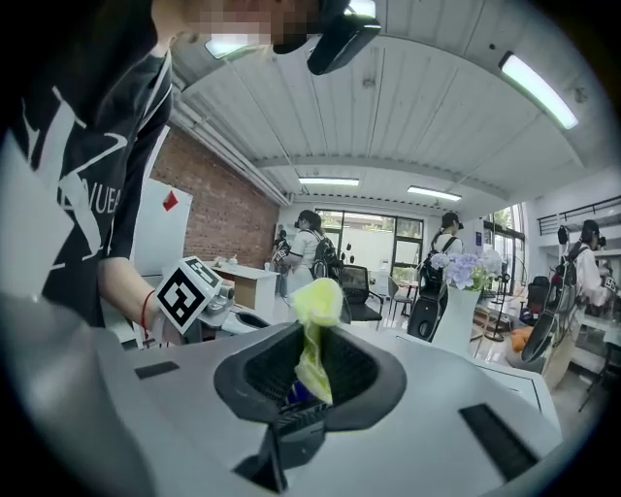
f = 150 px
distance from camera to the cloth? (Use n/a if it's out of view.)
0.10 m
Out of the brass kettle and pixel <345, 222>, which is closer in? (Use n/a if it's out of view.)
n/a
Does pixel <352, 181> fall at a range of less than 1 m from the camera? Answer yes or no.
no
